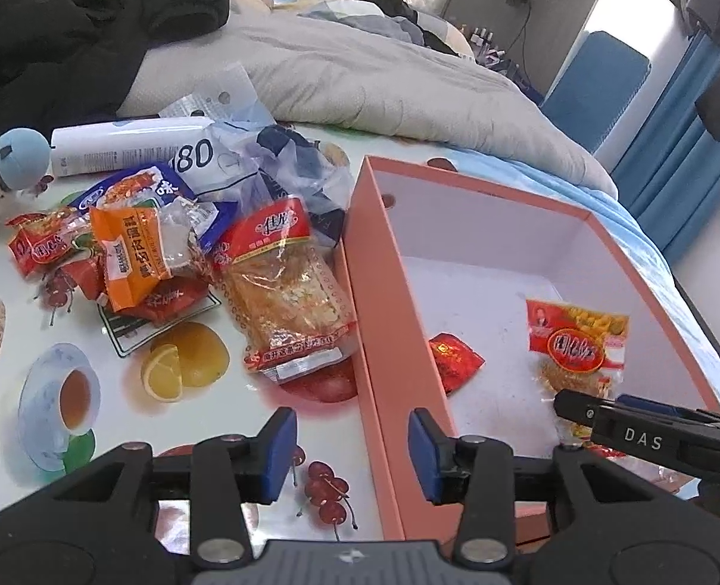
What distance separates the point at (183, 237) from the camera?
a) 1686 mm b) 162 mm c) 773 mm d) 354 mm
d

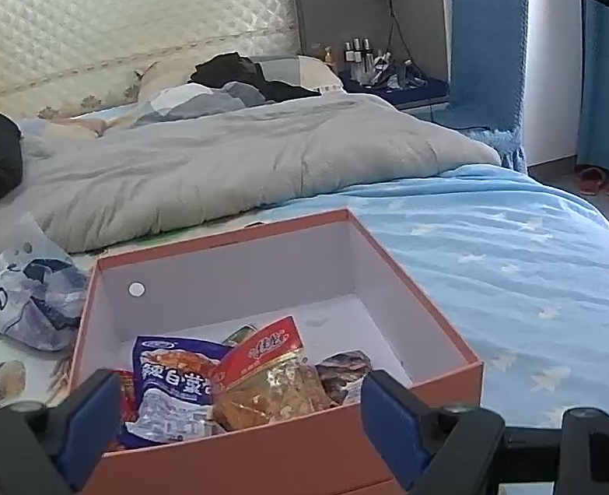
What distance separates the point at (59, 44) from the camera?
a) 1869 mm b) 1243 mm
a

